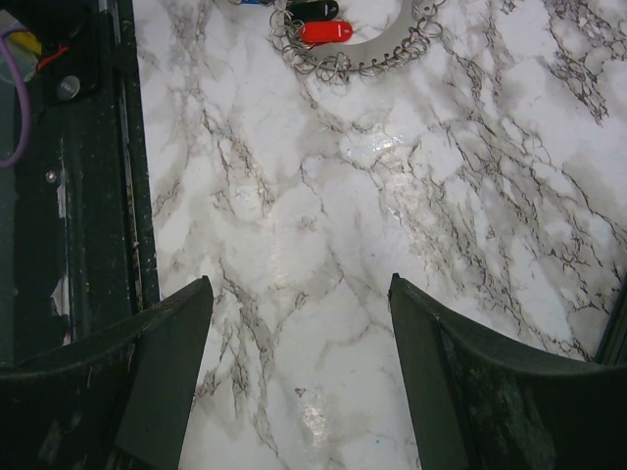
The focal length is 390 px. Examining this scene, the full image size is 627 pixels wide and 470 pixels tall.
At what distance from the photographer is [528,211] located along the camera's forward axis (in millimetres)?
281

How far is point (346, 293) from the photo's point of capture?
296mm

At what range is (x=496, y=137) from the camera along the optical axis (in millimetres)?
299

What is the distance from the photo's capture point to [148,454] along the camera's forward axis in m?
0.093

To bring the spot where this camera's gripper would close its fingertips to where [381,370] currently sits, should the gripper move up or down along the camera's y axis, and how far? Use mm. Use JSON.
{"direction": "down", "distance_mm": 77}

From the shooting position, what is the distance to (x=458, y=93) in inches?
12.41

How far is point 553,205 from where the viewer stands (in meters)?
0.278

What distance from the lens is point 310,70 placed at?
353 mm

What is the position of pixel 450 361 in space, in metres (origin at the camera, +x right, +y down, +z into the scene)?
(0.030, 0.028, 0.087)

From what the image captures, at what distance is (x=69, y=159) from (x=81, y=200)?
5.2 cm

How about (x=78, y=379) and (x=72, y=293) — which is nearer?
(x=78, y=379)

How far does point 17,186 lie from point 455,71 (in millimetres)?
446

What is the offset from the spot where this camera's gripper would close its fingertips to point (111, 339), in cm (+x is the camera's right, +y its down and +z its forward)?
(-4.2, 0.4, -6.0)

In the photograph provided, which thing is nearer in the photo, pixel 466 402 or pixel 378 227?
pixel 466 402

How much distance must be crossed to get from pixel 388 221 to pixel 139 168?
0.249 meters

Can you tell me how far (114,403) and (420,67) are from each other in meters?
0.335

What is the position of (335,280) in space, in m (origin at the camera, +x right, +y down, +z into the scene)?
(0.015, 0.034, 0.301)

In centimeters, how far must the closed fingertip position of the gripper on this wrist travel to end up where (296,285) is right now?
15.9

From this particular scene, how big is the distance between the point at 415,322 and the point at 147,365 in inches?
2.94

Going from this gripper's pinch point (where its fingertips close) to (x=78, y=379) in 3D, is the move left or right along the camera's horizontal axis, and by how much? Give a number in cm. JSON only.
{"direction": "left", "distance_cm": 3.6}

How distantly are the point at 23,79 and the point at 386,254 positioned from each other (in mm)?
456

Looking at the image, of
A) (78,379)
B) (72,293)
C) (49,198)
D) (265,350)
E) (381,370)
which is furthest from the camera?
(49,198)

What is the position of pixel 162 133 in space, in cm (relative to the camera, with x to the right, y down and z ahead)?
(-15.1, -10.2, 37.6)

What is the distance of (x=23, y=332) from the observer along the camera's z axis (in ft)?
1.158

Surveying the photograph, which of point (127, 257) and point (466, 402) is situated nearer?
point (466, 402)

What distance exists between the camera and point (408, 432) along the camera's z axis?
0.264 m

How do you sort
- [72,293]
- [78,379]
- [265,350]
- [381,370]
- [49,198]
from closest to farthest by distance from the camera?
[78,379] < [381,370] < [265,350] < [72,293] < [49,198]
